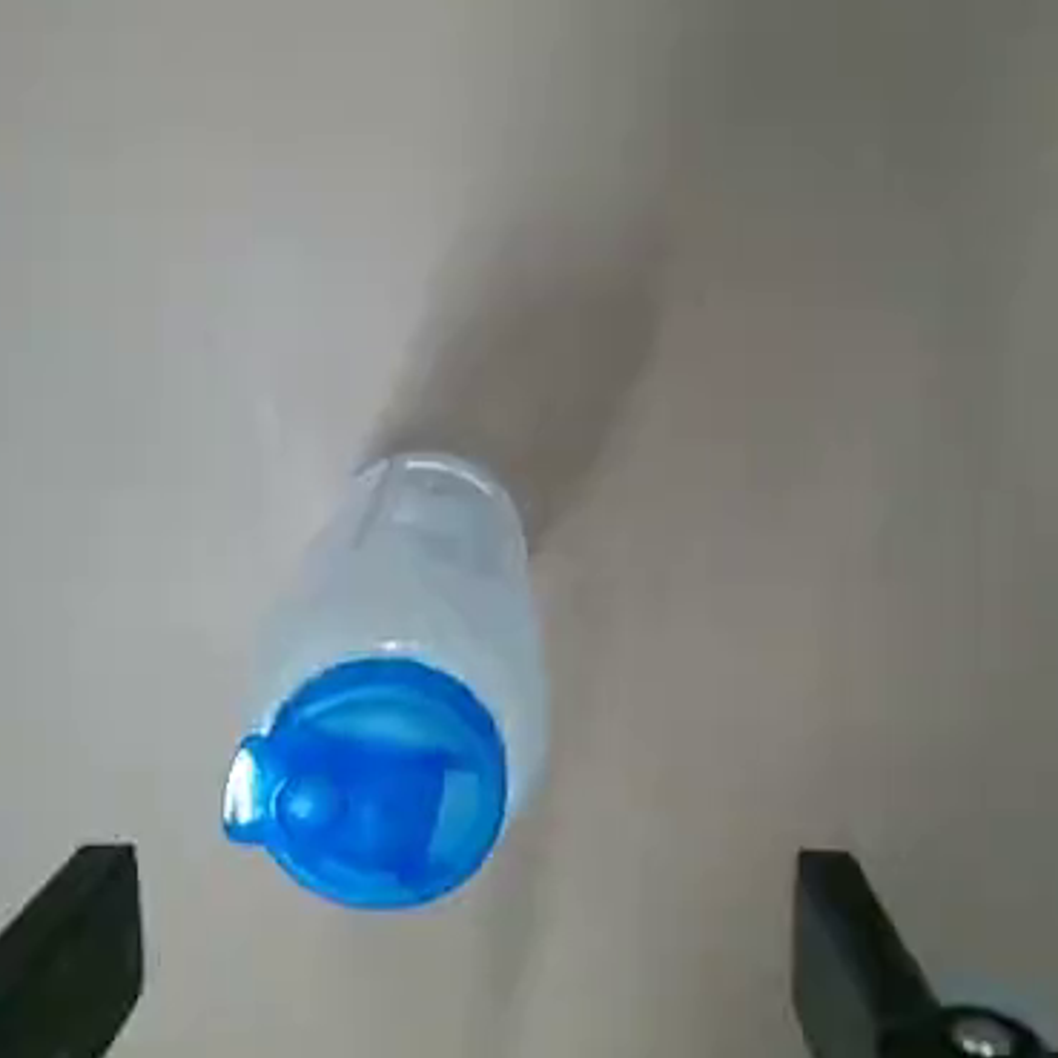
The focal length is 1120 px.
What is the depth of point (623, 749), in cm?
52.2
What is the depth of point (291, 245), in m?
0.47
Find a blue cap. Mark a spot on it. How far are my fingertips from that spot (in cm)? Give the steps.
Where the fingertips would meet: at (473, 867), depth ≈ 15.6 cm
Blue cap: at (371, 784), depth ≈ 26.8 cm
Ahead = object depth - fingertip depth = 26.8 - 15.6 = 11.2 cm
Right of the fingertips ≈ -3.1 cm
Down from the fingertips ≈ 1.6 cm
Distance = sqrt(ahead^2 + right^2 + down^2) = sqrt(11.2^2 + (-3.1)^2 + 1.6^2) = 11.7 cm
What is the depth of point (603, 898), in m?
0.54
